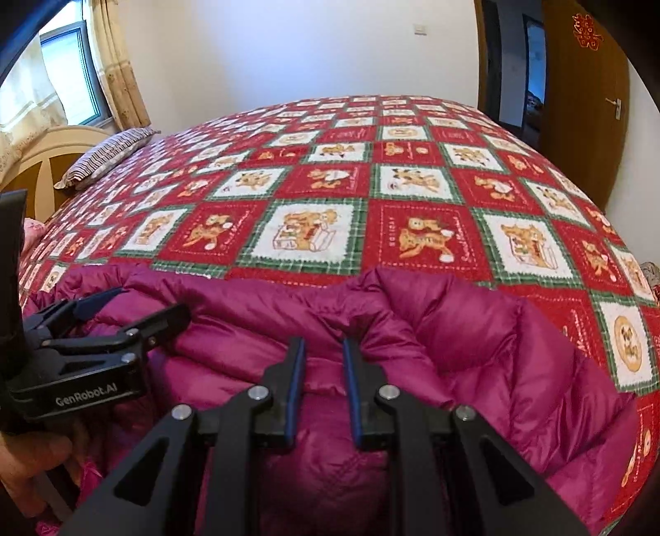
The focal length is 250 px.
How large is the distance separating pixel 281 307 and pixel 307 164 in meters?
0.226

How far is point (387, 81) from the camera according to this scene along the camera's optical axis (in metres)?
1.263

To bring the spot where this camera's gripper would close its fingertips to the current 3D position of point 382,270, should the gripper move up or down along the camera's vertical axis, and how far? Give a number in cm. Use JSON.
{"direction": "up", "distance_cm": 4.4}

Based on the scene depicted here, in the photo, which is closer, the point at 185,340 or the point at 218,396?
the point at 218,396

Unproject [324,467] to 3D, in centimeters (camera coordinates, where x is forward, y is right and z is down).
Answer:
(7.6, 0.1, 7.0)

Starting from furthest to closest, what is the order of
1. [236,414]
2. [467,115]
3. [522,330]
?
[467,115], [522,330], [236,414]

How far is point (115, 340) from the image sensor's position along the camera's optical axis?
0.092m

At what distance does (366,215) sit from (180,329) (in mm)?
163

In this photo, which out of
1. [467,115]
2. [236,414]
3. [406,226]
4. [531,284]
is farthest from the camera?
[467,115]

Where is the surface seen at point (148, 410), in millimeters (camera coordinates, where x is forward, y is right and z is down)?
(95, -91, 67)

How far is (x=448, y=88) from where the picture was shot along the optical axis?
3.973ft

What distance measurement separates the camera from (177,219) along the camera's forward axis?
253 millimetres

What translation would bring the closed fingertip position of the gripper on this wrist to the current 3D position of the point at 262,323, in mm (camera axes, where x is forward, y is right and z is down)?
(6, -34, -14)

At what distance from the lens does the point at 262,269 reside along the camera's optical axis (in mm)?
178

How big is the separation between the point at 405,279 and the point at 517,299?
6.8 centimetres

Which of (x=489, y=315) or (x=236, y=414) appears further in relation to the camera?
(x=489, y=315)

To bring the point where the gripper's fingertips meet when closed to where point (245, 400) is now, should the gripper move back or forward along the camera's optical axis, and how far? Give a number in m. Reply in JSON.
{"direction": "back", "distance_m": 0.058}

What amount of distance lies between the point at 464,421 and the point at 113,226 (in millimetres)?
473

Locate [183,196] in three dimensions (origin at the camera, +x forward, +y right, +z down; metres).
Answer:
(0.295, -0.192, -0.120)

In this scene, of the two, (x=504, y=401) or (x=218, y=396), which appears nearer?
(x=504, y=401)

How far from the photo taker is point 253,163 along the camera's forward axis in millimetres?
326

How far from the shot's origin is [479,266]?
14.5 cm

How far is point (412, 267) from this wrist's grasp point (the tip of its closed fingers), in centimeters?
7.9

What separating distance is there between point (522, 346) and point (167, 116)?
2.260 metres

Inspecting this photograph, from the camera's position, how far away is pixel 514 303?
0.105 m

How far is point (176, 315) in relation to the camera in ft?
0.451

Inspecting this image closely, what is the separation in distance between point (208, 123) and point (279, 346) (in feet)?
3.639
